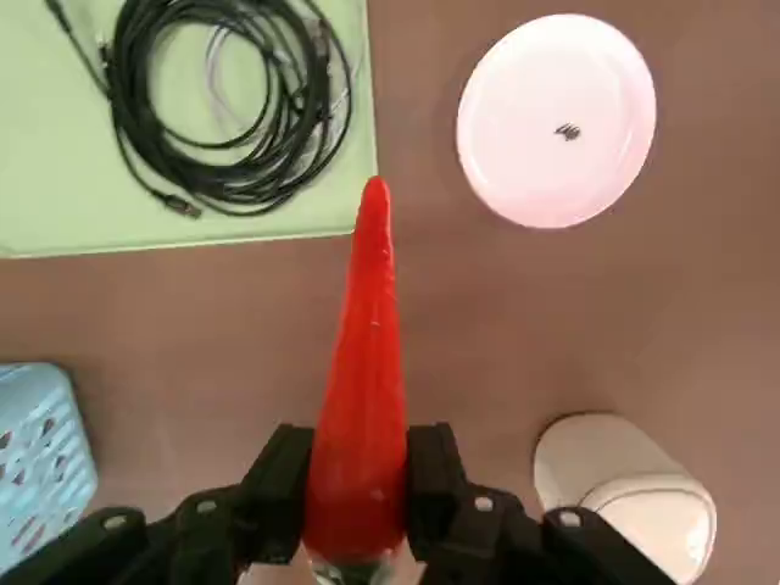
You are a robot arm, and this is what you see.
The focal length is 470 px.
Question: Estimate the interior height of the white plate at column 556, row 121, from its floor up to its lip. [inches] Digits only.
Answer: 0.5

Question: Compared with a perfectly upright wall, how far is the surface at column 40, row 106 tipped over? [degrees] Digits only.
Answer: 89

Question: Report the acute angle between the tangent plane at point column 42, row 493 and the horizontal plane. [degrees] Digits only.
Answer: 83

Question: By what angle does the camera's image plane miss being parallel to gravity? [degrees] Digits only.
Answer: 73

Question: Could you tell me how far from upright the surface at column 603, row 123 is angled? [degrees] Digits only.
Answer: 88

